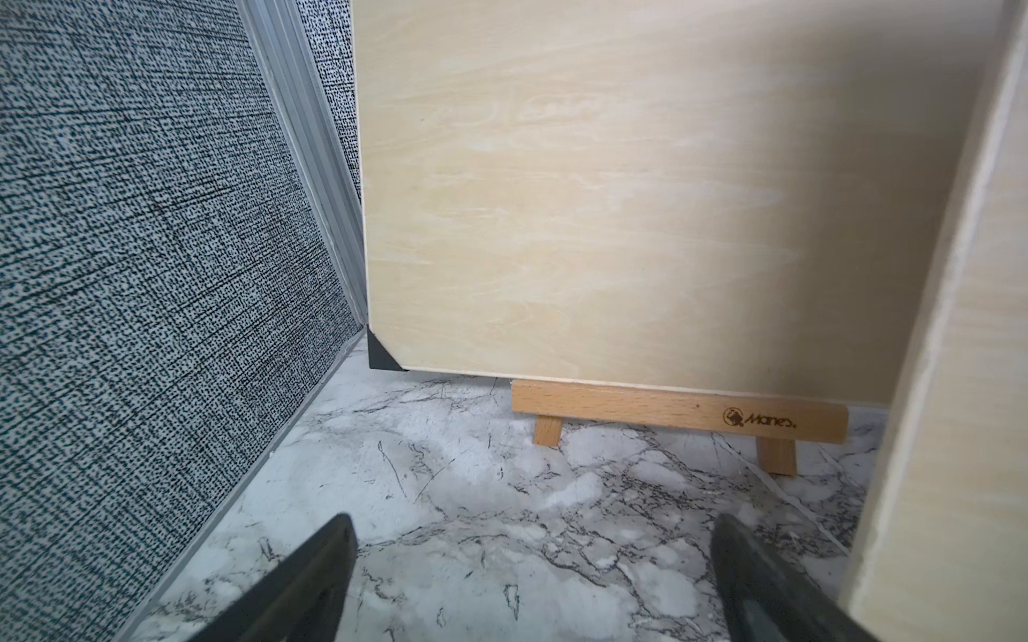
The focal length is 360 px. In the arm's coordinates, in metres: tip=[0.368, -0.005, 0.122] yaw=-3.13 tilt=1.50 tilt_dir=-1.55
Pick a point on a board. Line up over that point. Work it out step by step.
Board: pixel (655, 183)
Where the gripper would land: below the image
Gap right in the image ~ 0.082 m
Gap up in the image ~ 0.171 m
Image right, in the arm's axes = (cos(yaw), sin(yaw)) = (cos(-3.13), sin(-3.13)) = (-1.000, -0.012)
Image up, in the arm's axes = (-sin(yaw), cos(yaw)) = (0.012, -1.000)
Move = gap right * image right + gap up * image up = 0.082 * (-1.000, -0.012) + 0.171 * (0.012, -1.000) = (-0.080, -0.172) m
Target = tip + move = (0.368, -0.005) + (-0.080, -0.172) = (0.288, -0.177) m
Length of the move = sqrt((-0.080)**2 + (-0.172)**2) = 0.190 m
Lined up before moving (within 0.02 m)? 0.190 >= 0.02, so no
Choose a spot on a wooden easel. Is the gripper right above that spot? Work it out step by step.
Wooden easel: pixel (779, 420)
Where the gripper would land: below the image
Gap right in the image ~ 0.140 m
Gap up in the image ~ 0.095 m
Image right, in the arm's axes = (cos(yaw), sin(yaw)) = (cos(-3.13), sin(-3.13)) = (-1.000, -0.012)
Image up, in the arm's axes = (-sin(yaw), cos(yaw)) = (0.012, -1.000)
Move = gap right * image right + gap up * image up = 0.140 * (-1.000, -0.012) + 0.095 * (0.012, -1.000) = (-0.139, -0.097) m
Target = tip + move = (0.368, -0.005) + (-0.139, -0.097) = (0.229, -0.102) m
Length of the move = sqrt((-0.139)**2 + (-0.097)**2) = 0.169 m
Lined up (within 0.02 m)? 0.169 >= 0.02, so no
